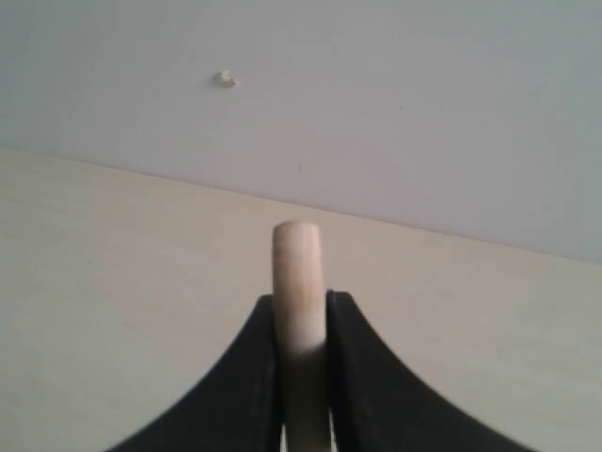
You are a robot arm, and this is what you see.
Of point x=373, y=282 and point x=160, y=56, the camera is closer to point x=373, y=282.
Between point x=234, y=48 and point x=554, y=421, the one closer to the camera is point x=554, y=421.
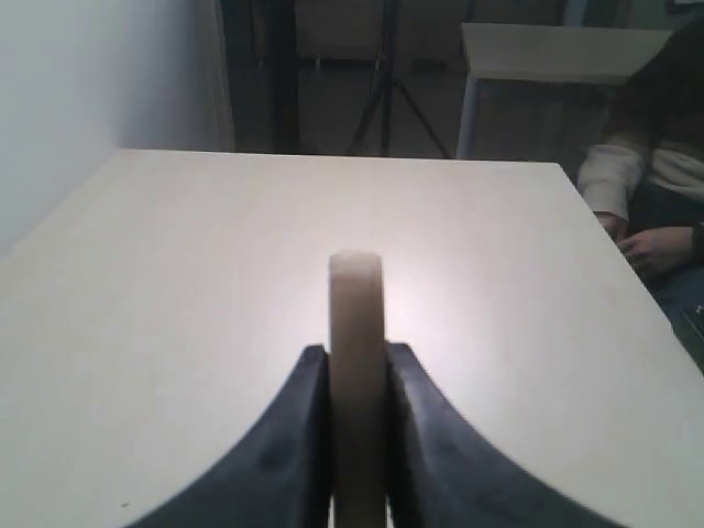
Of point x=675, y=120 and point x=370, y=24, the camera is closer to point x=675, y=120.
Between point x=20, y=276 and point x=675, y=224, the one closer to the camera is point x=20, y=276.
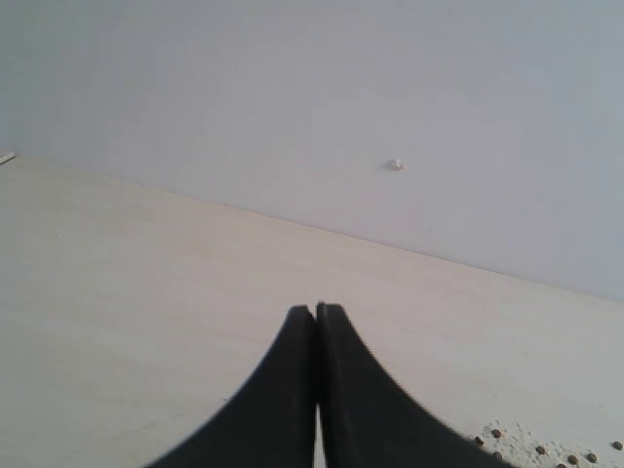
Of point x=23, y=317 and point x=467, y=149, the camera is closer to point x=23, y=317.
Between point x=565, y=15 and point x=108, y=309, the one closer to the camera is point x=108, y=309.
